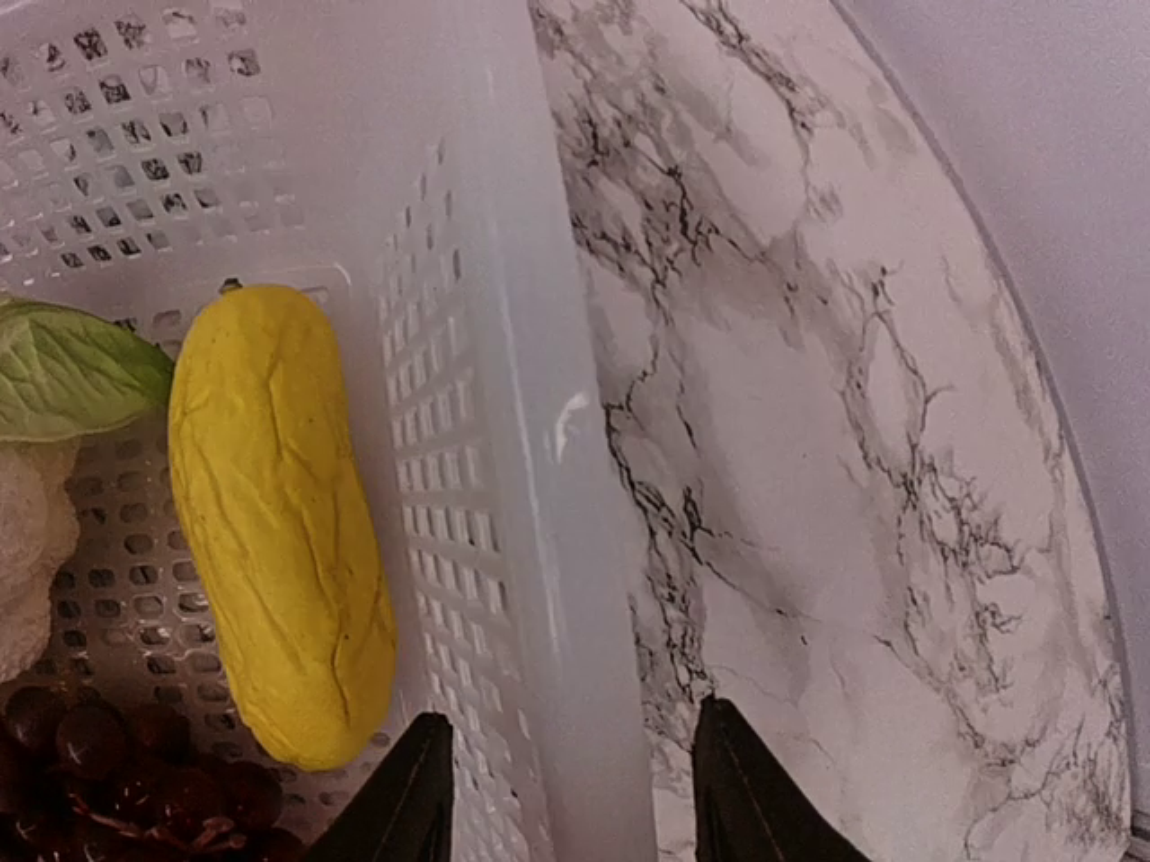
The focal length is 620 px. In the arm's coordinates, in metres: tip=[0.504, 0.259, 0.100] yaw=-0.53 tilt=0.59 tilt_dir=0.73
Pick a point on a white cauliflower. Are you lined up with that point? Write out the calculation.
White cauliflower: at (29, 480)
Spot straight below the gripper: (566, 739)
Offset right in the picture ≈ -0.118 m
Offset up in the picture ≈ 0.042 m
Picture right, in the arm's axes = (cos(yaw), sin(yaw)) = (cos(-0.53), sin(-0.53)) = (0.863, -0.506)
Picture up, in the arm's axes = (-sin(yaw), cos(yaw)) = (0.506, 0.863)
Move = offset right · picture right + offset up · picture up = -0.118 · (0.863, -0.506) + 0.042 · (0.506, 0.863) = (-0.081, 0.096) m
New position = tip + move = (0.504, 0.259) + (-0.081, 0.096) = (0.423, 0.355) m
Length of the move = √((-0.081)² + 0.096²) = 0.126 m
Lined up (within 0.02 m)? 0.126 ≥ 0.02, so no
